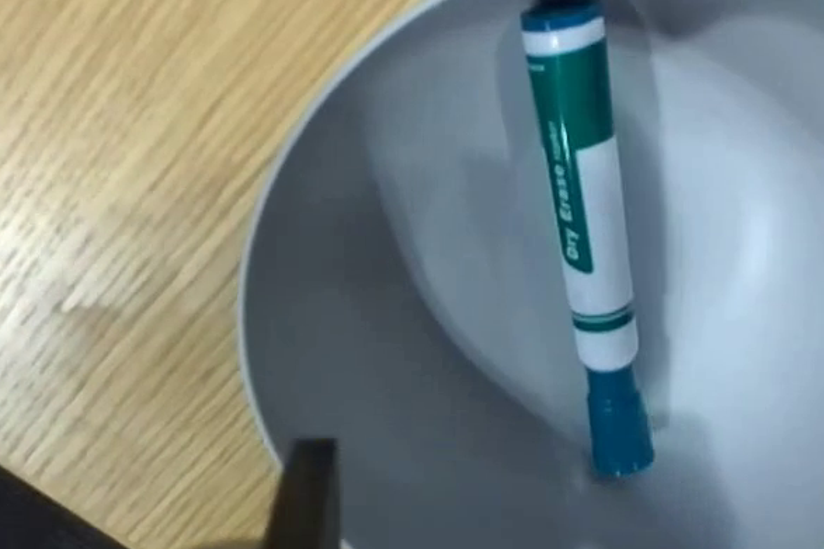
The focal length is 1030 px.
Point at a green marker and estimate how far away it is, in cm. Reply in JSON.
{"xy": [594, 205], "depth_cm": 26.0}
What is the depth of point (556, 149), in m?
0.255
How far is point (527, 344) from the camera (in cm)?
31.0
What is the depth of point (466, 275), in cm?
30.0
